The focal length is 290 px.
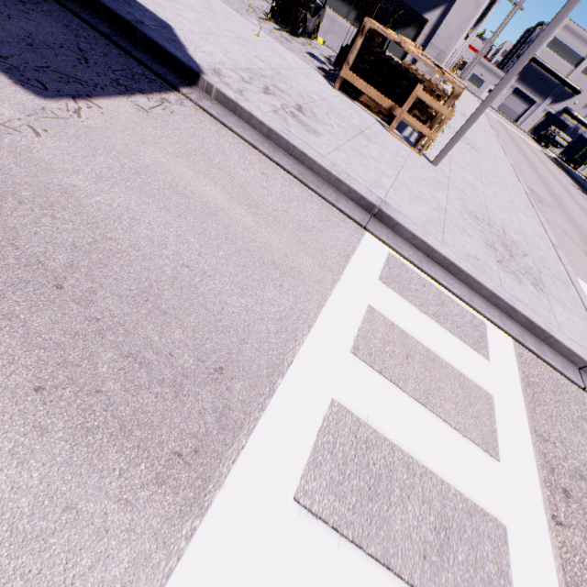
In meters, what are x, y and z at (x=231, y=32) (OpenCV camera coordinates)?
(-1.49, -6.29, 7.07)

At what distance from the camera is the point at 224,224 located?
10.7 ft

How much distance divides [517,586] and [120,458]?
3.09 meters

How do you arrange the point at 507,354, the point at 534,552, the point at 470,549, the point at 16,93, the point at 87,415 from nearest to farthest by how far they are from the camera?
the point at 87,415 → the point at 470,549 → the point at 534,552 → the point at 16,93 → the point at 507,354

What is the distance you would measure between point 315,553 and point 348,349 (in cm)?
160

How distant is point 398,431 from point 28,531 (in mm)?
2532

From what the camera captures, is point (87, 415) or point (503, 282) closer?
point (87, 415)

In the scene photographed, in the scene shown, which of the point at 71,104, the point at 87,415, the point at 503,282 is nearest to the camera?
the point at 87,415

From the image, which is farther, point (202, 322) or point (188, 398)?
point (202, 322)

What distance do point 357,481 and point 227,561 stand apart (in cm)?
103

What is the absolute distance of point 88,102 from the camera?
11.5 ft

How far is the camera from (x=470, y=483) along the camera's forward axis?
2646 millimetres

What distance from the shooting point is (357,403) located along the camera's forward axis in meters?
2.63

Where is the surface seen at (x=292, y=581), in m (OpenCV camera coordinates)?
(-0.01, 1.66, 1.70)

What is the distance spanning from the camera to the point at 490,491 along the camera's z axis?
2695 mm

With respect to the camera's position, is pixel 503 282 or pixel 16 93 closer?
pixel 16 93

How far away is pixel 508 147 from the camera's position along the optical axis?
2450 cm

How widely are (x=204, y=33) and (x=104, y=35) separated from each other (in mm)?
2339

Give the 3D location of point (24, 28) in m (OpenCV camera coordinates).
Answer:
(-3.50, -3.44, 3.82)

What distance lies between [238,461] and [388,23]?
53.8ft

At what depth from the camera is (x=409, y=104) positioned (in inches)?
295

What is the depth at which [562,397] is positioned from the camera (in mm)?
4254

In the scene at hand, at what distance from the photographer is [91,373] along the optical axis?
187cm
